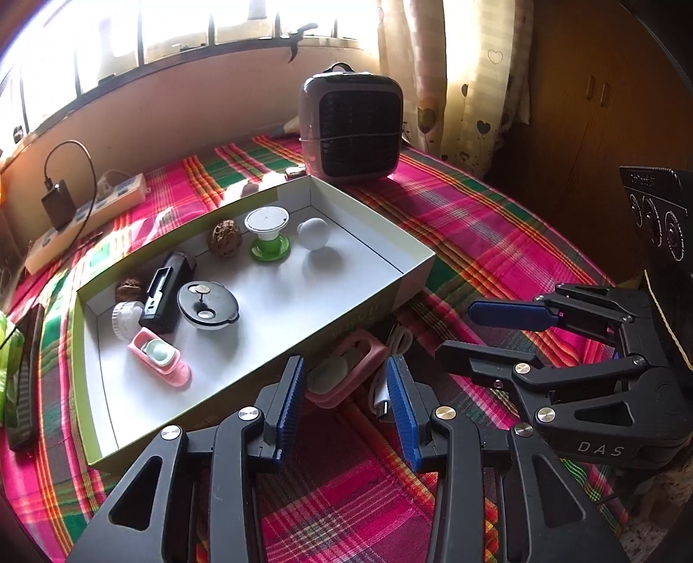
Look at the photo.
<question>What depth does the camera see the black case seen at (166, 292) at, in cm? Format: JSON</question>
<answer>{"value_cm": 15.2}</answer>
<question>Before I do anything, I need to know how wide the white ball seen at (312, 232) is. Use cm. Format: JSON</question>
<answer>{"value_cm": 2.5}</answer>
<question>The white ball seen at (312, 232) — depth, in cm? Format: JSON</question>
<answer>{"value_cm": 19.8}</answer>
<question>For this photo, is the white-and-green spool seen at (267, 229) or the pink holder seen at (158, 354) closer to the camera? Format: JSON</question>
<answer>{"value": "pink holder"}</answer>
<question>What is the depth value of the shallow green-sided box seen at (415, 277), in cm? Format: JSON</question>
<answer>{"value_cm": 16.7}</answer>
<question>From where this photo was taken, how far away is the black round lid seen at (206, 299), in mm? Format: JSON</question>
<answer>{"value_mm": 154}</answer>
